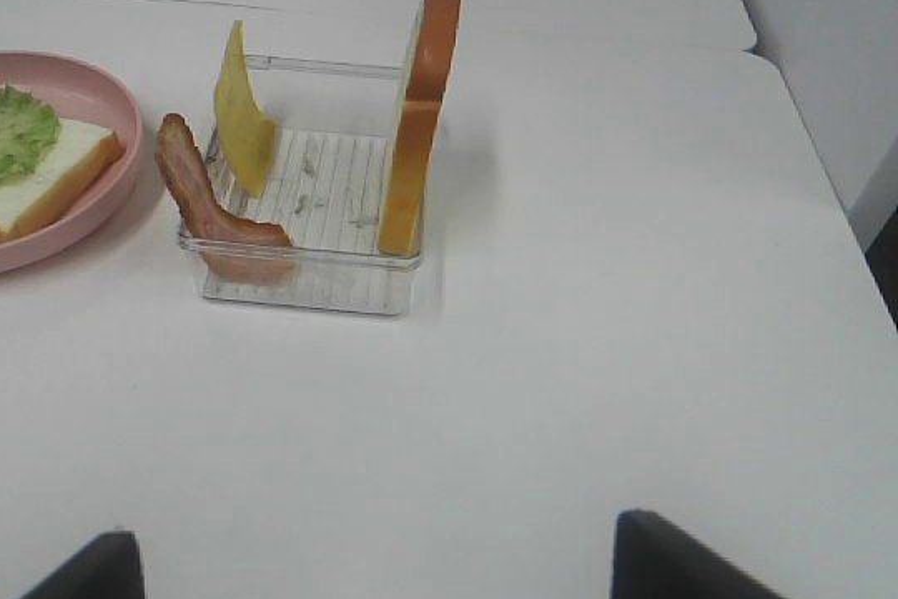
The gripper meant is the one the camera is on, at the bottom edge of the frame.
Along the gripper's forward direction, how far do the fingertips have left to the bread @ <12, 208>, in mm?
382 millimeters
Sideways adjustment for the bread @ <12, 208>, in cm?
Left 19.5 centimeters
